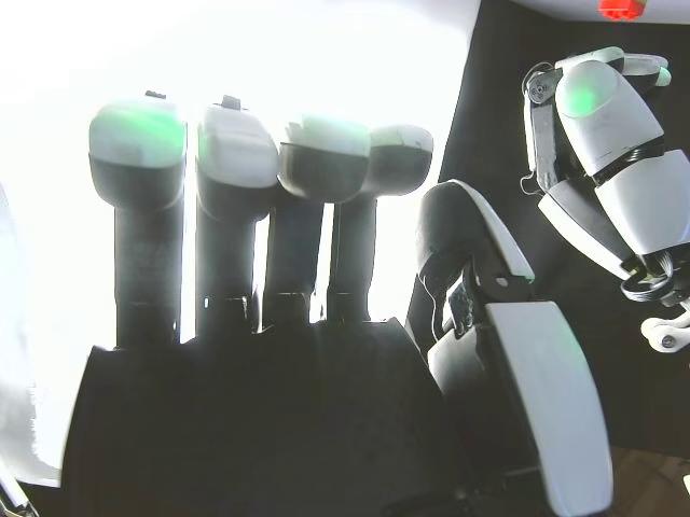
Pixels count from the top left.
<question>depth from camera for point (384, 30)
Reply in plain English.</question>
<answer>I'd estimate 38.4 cm.</answer>
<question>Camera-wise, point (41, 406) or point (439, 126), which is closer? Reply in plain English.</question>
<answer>Point (41, 406), I think.</answer>
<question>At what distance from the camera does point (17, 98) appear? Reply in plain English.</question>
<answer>The depth is 26.8 cm.</answer>
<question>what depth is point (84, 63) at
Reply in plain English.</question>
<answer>About 27.7 cm from the camera.</answer>
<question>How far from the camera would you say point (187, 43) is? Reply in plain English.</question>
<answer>Estimated at 30.6 cm.</answer>
